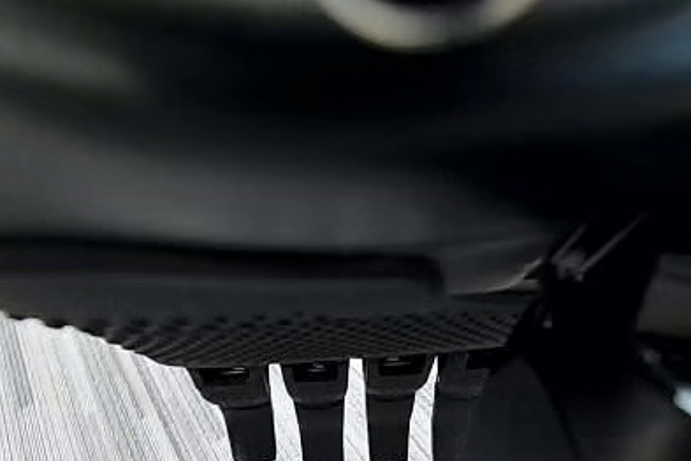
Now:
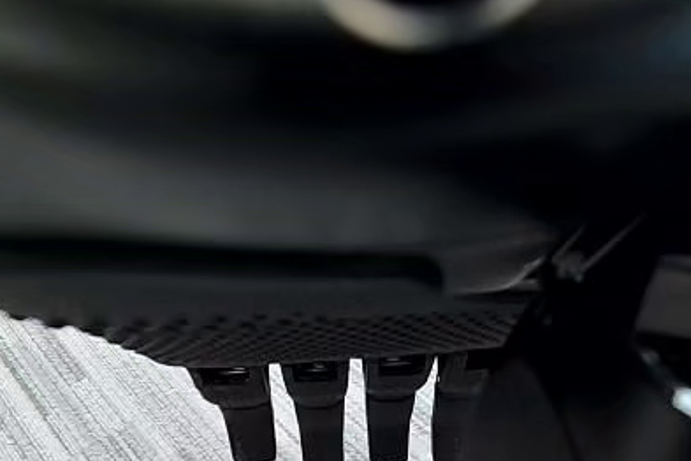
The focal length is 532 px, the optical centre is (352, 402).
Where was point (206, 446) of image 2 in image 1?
out of view
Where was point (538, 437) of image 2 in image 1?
on the gripper
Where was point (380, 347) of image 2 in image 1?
on the gripper
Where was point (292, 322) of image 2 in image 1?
on the gripper
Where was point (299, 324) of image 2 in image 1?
on the gripper
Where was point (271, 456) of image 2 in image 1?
on the gripper
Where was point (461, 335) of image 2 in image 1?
on the gripper
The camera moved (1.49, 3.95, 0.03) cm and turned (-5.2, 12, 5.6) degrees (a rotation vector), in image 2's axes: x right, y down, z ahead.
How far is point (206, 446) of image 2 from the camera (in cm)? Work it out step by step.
Same point in image 1: out of view, so can't triangulate
Estimated depth ≈ 55.2 cm
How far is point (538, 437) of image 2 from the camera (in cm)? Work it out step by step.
Same point in image 1: it moves with the camera, so can't triangulate
Estimated depth ≈ 6.5 cm
